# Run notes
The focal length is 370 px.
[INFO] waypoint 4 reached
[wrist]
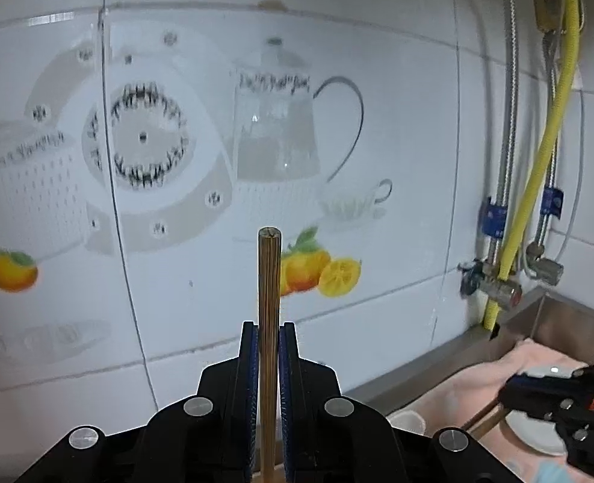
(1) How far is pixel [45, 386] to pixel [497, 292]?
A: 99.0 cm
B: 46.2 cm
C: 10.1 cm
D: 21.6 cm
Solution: B
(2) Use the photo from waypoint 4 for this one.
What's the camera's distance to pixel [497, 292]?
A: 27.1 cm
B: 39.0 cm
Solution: B
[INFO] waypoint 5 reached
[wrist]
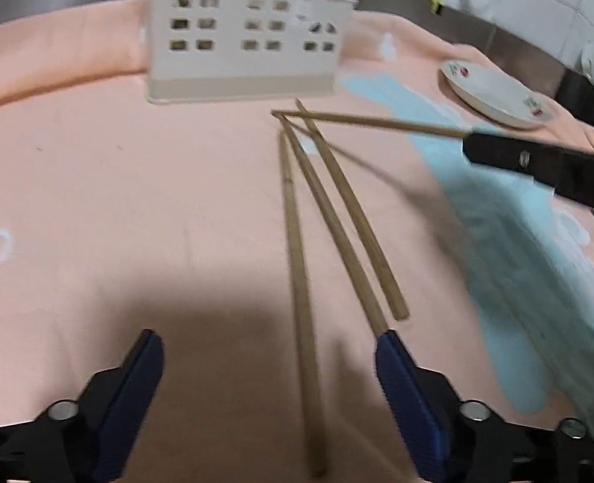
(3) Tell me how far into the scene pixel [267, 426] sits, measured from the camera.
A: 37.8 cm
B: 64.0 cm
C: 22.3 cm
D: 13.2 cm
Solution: D
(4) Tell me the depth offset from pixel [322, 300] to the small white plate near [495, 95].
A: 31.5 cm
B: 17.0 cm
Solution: A
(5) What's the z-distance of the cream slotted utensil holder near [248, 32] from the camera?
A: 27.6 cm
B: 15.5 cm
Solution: A
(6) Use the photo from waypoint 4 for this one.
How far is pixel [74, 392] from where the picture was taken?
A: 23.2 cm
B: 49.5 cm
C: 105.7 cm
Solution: A
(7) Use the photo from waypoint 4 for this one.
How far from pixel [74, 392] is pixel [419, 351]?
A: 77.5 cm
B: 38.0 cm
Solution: B
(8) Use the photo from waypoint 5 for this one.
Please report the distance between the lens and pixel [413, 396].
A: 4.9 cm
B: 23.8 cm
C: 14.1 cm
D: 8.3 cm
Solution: D
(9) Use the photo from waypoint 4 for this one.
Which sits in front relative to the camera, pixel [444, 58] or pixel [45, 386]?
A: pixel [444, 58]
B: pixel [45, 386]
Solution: B
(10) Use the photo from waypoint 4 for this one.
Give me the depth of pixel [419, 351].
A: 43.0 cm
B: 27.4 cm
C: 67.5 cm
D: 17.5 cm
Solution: A
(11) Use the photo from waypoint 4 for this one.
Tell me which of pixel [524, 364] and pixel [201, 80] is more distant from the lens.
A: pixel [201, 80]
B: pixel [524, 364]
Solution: B
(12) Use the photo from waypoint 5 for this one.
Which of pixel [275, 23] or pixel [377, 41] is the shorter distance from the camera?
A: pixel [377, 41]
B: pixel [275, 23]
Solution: B
